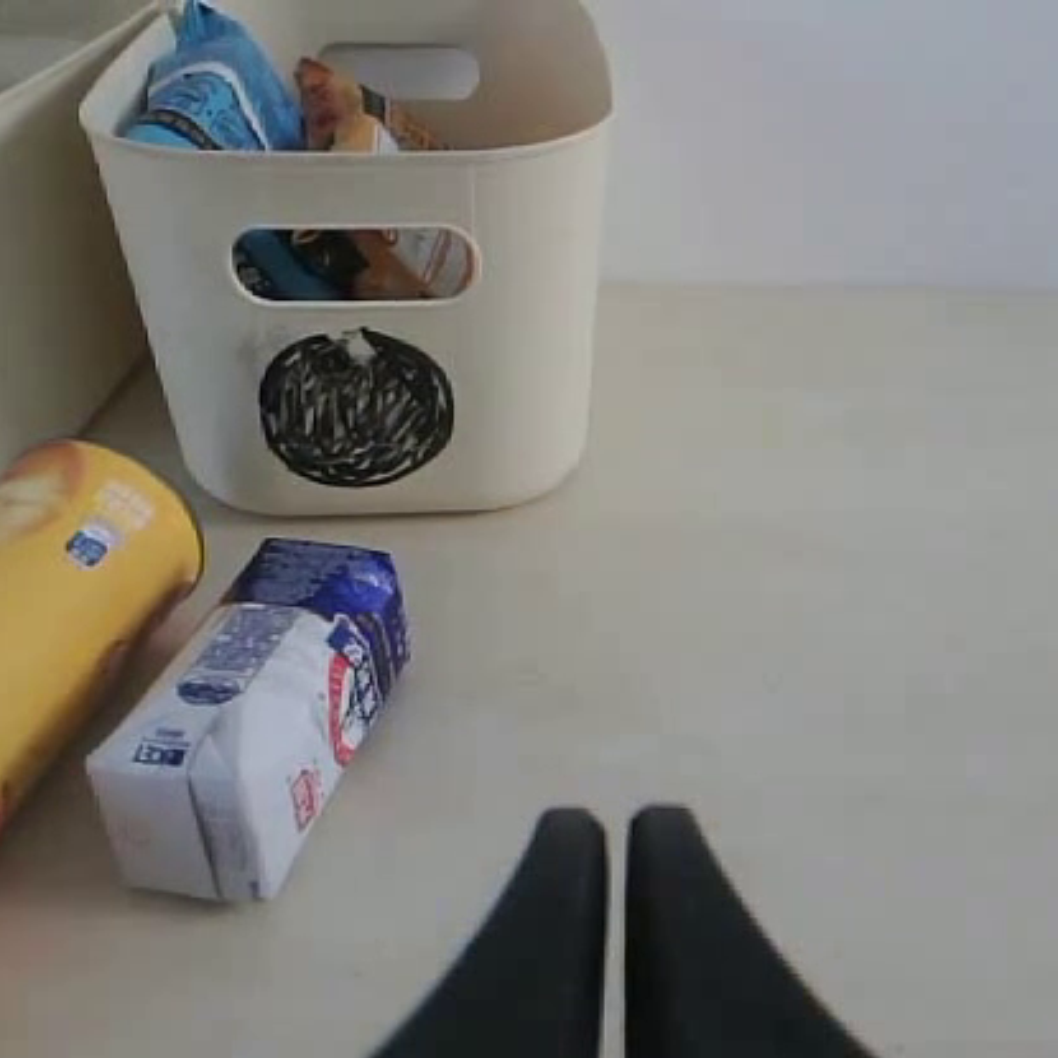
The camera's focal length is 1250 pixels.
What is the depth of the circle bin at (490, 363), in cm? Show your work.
Real size ≈ 15.7 cm
Opposite edges: (128, 257), (597, 257)
Size in pixels = 597 - 128 = 469 px
Depth = focal length * real size / size in pixels = 1250 * 15.7 / 469 = 41.8 cm
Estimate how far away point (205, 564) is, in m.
0.457
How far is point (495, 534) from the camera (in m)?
0.477
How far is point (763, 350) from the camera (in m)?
0.610
